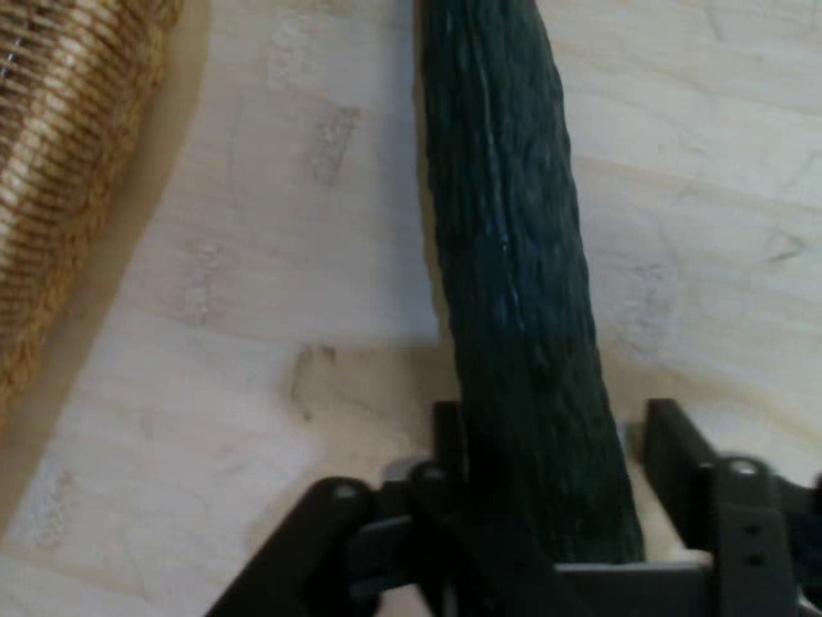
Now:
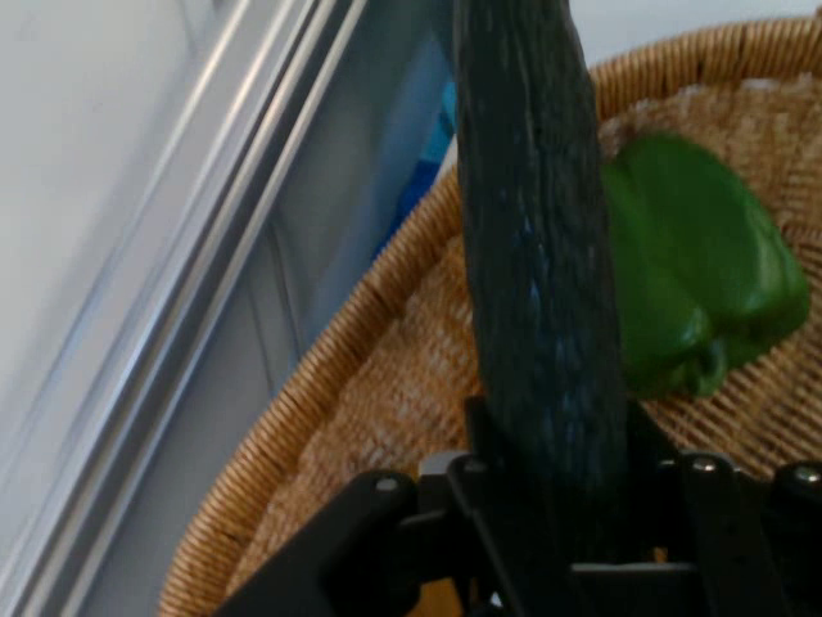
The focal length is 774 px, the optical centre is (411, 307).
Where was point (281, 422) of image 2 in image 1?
out of view
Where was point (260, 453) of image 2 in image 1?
out of view
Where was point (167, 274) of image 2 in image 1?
out of view
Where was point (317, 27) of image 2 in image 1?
out of view
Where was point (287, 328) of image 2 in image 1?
out of view
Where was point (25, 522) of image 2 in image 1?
out of view
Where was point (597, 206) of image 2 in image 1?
moved
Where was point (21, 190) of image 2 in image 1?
out of view
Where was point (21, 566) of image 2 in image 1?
out of view
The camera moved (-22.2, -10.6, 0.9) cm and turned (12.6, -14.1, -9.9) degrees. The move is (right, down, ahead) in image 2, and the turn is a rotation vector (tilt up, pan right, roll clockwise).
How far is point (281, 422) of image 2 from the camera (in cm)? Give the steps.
Match in image 1: out of view, so can't triangulate
Estimated depth ≈ 26.1 cm
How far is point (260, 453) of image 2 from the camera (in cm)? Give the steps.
Match in image 1: out of view, so can't triangulate
Estimated depth ≈ 26.0 cm
